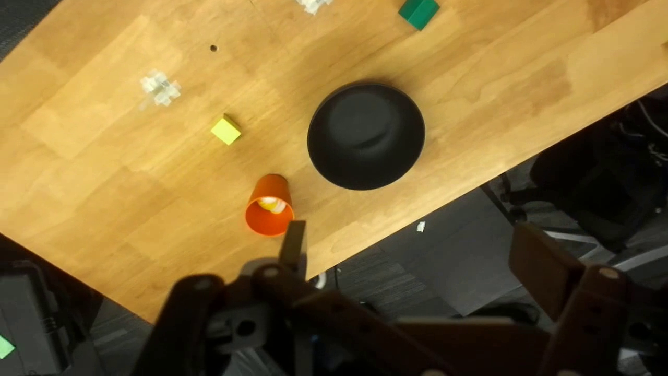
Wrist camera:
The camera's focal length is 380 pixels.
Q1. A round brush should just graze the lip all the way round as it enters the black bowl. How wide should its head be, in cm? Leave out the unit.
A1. 15.6

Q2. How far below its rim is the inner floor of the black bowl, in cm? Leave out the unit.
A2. 5.5

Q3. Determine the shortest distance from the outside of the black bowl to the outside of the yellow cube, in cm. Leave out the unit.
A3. 10.3

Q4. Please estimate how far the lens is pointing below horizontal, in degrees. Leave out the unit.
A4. 56

